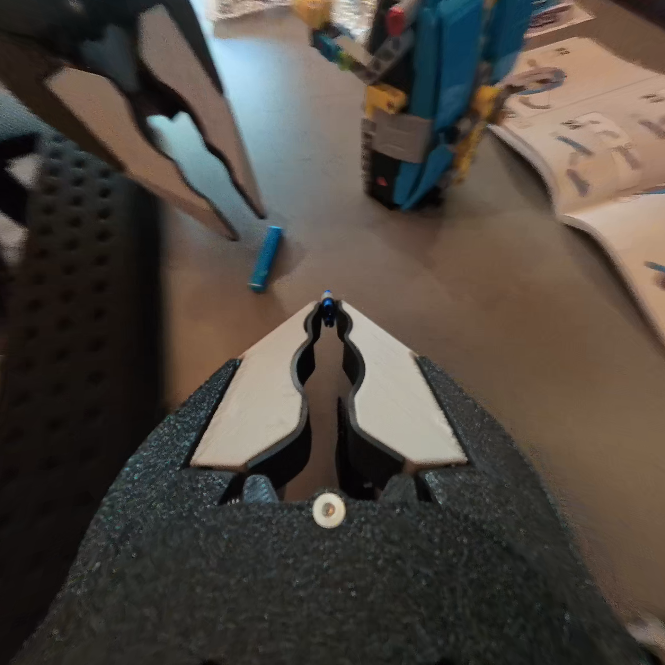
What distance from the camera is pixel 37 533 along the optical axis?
140mm

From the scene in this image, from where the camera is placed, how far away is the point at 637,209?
7.22 inches

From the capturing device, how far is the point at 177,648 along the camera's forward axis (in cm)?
3.7

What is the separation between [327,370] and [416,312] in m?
0.070

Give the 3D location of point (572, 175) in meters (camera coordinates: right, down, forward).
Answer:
(0.168, -0.110, 0.196)

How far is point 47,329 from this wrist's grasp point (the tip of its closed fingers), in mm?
187

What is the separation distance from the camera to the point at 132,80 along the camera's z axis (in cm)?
15.9

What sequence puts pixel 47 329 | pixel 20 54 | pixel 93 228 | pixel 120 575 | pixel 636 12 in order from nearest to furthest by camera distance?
pixel 120 575
pixel 20 54
pixel 47 329
pixel 93 228
pixel 636 12

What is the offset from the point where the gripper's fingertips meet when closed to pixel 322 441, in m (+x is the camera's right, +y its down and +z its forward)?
(-0.005, 0.079, 0.011)

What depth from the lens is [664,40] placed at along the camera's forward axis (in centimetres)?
25.7

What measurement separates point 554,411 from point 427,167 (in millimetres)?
157

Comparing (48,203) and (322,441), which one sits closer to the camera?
(322,441)

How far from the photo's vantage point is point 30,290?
193 millimetres

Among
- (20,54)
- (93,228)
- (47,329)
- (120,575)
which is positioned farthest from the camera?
(93,228)

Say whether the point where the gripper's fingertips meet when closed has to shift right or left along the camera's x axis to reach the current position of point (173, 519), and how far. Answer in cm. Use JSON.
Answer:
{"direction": "left", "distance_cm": 3.0}

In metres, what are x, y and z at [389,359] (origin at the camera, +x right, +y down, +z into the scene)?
(0.019, 0.009, 0.094)

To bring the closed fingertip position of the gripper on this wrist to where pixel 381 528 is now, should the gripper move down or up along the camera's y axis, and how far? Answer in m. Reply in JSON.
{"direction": "down", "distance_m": 0.050}

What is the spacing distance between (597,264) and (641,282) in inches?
1.00

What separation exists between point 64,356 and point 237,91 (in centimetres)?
29.3

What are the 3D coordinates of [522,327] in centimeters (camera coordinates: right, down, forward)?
(12.0, -0.3, 17.6)

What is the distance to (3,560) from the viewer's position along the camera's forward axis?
13.7cm

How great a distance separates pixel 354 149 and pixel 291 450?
10.21 inches

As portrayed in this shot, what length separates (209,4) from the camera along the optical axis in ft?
1.086

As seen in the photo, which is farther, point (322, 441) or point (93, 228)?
point (93, 228)

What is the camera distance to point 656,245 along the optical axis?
0.564ft

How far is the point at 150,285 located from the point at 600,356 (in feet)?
0.976
